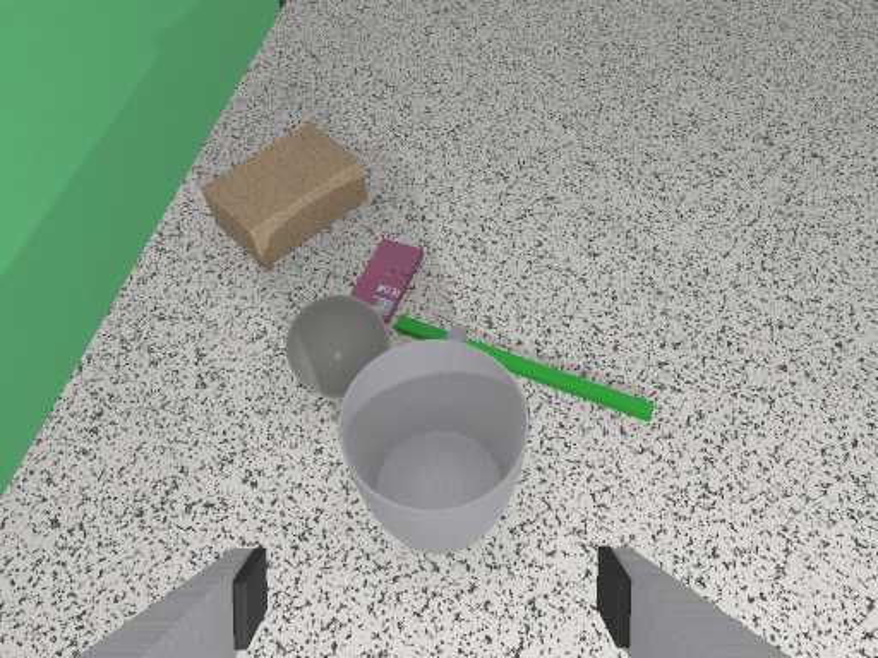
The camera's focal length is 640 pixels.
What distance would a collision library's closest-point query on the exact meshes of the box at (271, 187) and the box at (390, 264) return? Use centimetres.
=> 4.8
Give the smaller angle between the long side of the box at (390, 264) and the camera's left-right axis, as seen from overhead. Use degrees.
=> 69
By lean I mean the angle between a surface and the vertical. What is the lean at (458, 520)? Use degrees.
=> 1
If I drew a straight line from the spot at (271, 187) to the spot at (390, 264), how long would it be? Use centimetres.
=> 10.7
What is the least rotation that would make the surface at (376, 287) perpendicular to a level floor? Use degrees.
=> 90
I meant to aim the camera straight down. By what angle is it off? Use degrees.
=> 34
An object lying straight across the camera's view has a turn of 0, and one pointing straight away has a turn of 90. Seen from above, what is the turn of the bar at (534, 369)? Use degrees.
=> 24
